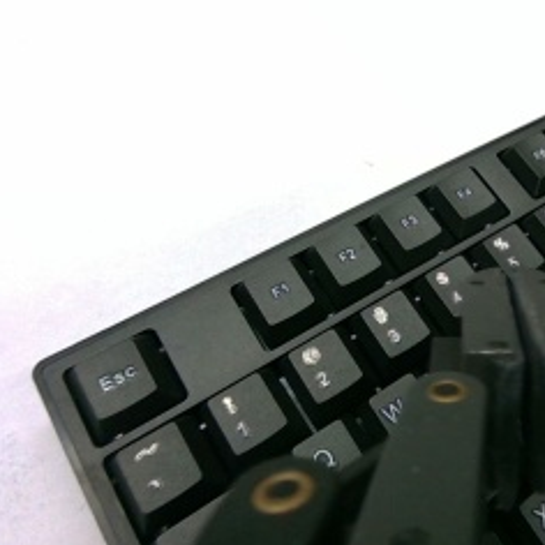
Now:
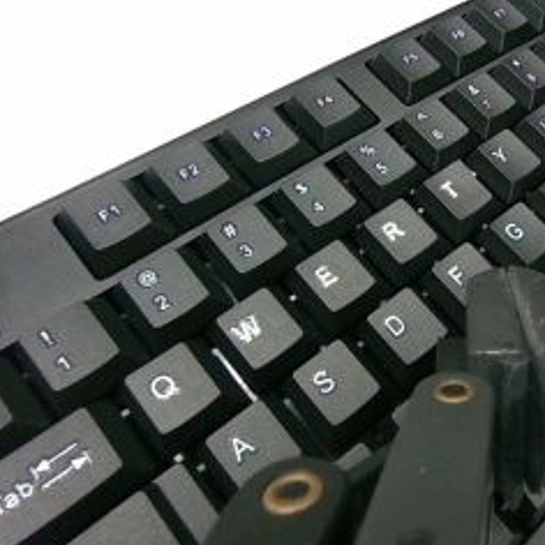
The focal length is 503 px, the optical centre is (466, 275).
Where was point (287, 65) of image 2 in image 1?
[416, 140]
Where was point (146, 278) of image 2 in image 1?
[310, 355]
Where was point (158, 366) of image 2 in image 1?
[319, 439]
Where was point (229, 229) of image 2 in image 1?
[380, 314]
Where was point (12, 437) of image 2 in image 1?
[200, 492]
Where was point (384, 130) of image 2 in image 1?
[515, 224]
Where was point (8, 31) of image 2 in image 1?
[183, 96]
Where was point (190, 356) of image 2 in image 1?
[346, 433]
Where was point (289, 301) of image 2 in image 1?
hidden
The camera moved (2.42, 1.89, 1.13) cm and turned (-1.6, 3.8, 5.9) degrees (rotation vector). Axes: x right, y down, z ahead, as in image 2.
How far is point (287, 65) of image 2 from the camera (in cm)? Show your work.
Match in image 1: (416, 140)
Lens distortion: small
With the camera's turn undone = (416, 140) rotated by (1.6, -3.8, -5.9) degrees = (367, 131)
Parallax in x = 367 - 287 = 80 px
Pixels from centre = 367 - 466 = -99 px
Depth = (focal length · move right - pixels from centre · move ahead) / parallax = (503 · 2.42 - (-99) · 1.13) / 80 = (1217.26 - (-111.87)) / 80 = 1329.13 / 80 = 16.6 cm
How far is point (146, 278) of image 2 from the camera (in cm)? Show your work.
Match in image 1: (310, 355)
Lens distortion: small
With the camera's turn undone = (310, 355) rotated by (1.6, -3.8, -5.9) degrees = (282, 360)
Parallax in x = 282 - 146 = 136 px
Pixels from centre = 282 - 466 = -184 px
Depth = (focal length · move right - pixels from centre · move ahead) / parallax = (503 · 2.42 - (-184) · 1.13) / 136 = (1217.26 - (-207.92)) / 136 = 1425.18 / 136 = 10.5 cm
